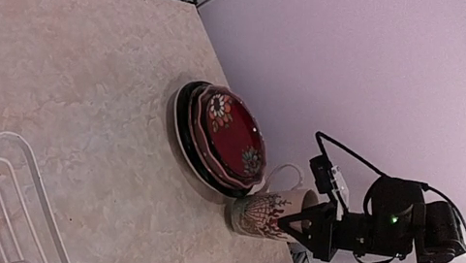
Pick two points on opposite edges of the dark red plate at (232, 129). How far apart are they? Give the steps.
Real size ~ 17.4 cm
Edges: (211, 92), (255, 180)
Size in pixels = sqrt((255 - 211)**2 + (180 - 92)**2) = 98 px
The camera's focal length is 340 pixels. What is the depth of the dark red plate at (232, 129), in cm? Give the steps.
Distance = focal length * real size / size in pixels = 340 * 17.4 / 98 = 60.4 cm
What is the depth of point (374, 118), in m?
0.698
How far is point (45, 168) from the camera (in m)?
0.367
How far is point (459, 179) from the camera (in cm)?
61.4
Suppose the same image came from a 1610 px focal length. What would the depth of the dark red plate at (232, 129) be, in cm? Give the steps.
Distance = focal length * real size / size in pixels = 1610 * 17.4 / 98 = 285.9 cm
